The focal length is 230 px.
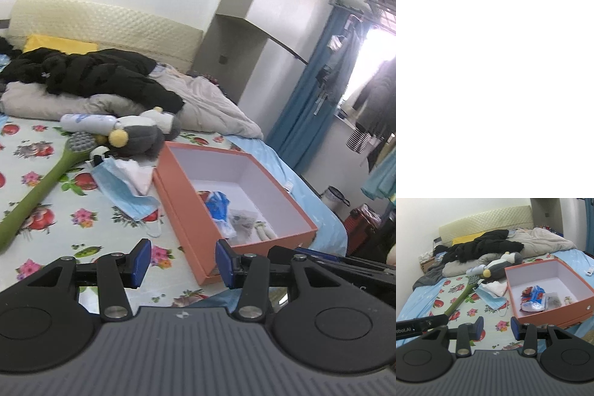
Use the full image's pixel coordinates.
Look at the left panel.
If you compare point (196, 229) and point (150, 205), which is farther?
point (150, 205)

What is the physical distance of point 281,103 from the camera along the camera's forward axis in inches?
96.42

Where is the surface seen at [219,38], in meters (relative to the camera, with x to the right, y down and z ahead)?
(0.259, -1.688, 1.980)

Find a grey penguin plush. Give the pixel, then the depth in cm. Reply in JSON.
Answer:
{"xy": [139, 137], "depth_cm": 61.2}

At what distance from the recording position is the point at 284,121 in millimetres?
2590

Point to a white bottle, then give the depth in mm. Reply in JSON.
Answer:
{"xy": [87, 121], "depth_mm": 585}

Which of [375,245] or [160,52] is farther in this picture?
[160,52]

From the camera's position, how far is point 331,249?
2.700ft

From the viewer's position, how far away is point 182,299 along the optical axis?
0.387 meters

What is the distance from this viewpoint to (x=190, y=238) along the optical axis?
457mm

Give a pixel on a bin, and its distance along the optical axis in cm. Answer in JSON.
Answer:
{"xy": [333, 198], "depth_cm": 210.0}

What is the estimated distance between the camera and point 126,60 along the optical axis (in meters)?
0.906

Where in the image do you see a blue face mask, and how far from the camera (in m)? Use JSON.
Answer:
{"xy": [123, 191], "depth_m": 0.524}

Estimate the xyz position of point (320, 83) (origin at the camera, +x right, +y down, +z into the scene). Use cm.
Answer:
(122.7, -110.2, 180.3)

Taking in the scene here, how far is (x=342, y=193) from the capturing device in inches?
86.98

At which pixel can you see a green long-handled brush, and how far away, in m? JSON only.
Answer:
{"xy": [31, 201], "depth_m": 0.382}

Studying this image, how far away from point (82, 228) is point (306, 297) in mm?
447

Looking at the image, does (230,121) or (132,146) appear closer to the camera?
(132,146)

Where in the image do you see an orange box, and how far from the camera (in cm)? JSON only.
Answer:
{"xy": [184, 210], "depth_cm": 48.2}

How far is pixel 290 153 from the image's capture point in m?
2.553

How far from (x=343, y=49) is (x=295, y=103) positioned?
128.3 centimetres

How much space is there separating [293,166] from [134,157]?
2.346 m

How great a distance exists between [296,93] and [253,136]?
1654 millimetres
